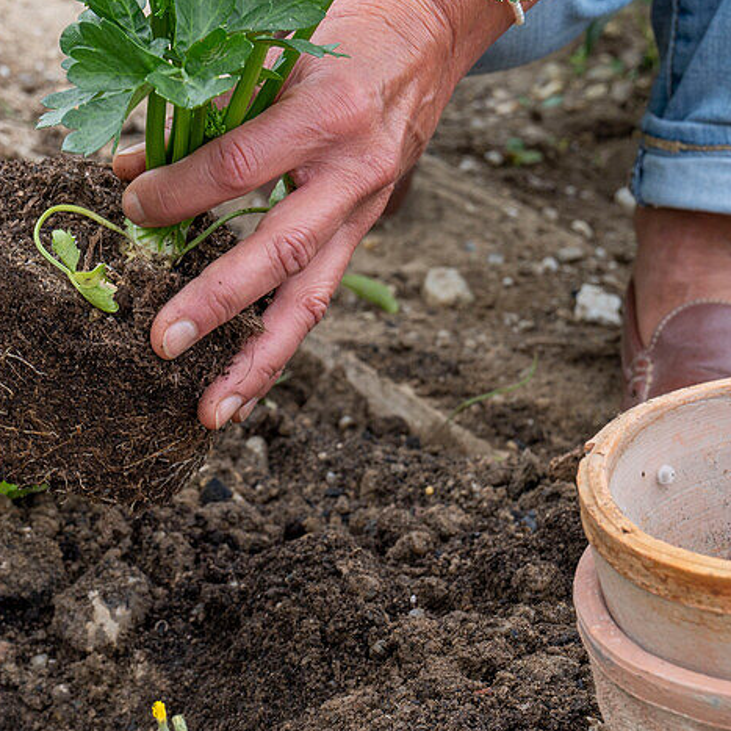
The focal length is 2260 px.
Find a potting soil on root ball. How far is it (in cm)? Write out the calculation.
Position in the image: (71, 348)
Edge pixels: (2, 163), (130, 503)
Span in the image = sqrt((130 - 2)^2 + (503 - 163)^2) = 363 px
True span: about 13.2 cm
Depth = focal length * true span / span in the image = 2260 * 13.2 / 363 = 82.2 cm
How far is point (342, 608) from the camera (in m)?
0.877
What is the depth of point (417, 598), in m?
0.881
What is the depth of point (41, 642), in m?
0.910
